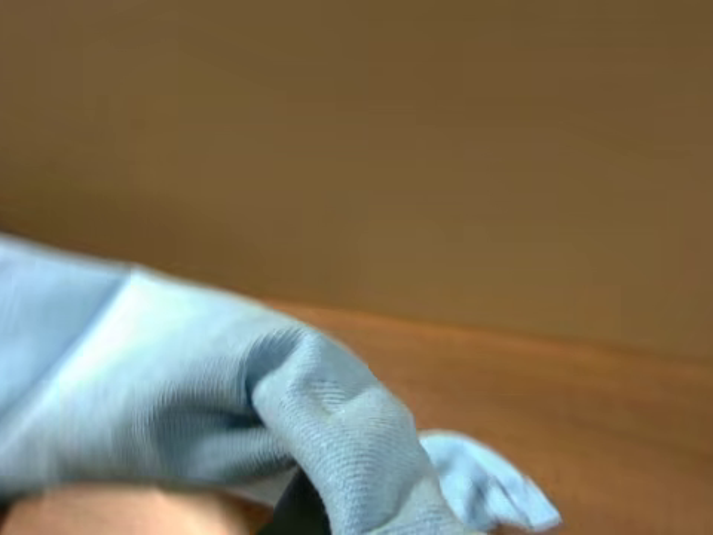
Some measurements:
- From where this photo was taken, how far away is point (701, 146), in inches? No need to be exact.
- about 14 in
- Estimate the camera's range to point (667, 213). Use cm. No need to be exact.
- about 40 cm
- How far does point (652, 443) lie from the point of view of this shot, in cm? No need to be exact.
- about 47 cm
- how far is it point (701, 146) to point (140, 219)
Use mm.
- about 640 mm
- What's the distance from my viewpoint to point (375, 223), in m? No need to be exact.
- about 0.52 m
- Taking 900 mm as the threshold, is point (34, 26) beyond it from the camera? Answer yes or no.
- no
